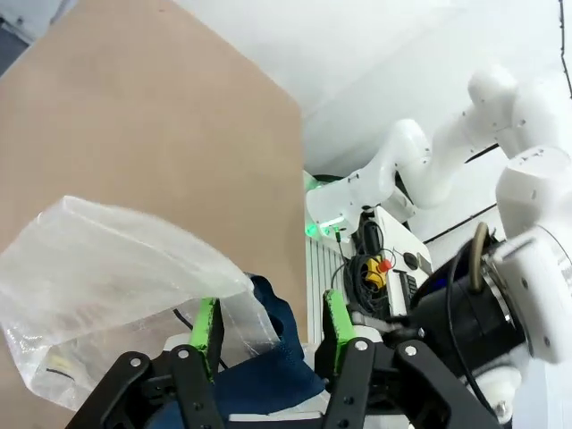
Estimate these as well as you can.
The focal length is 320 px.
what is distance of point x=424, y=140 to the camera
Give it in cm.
Roughly 73.4 cm.
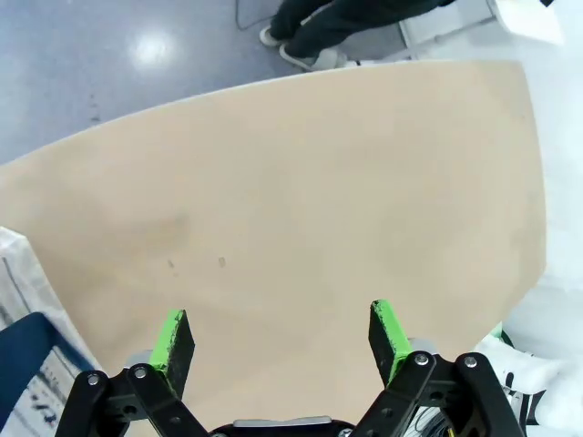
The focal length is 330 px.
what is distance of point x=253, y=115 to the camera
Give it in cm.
Roughly 37.9 cm.
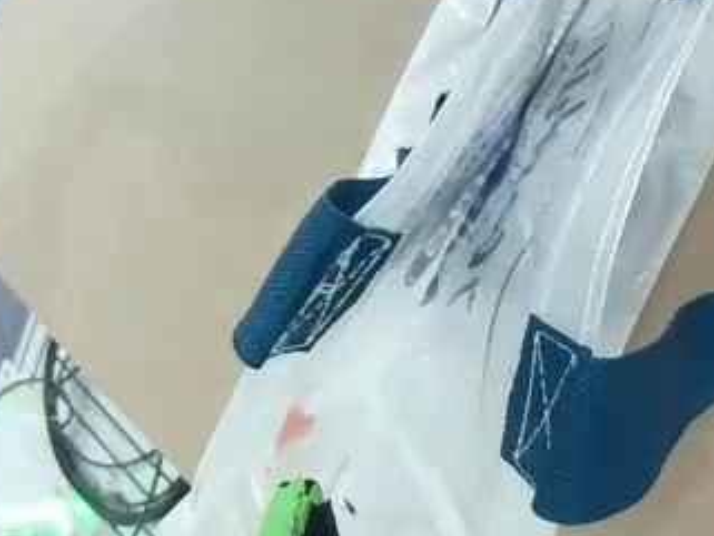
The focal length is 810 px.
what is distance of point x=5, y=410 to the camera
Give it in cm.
Roughly 80.2 cm.
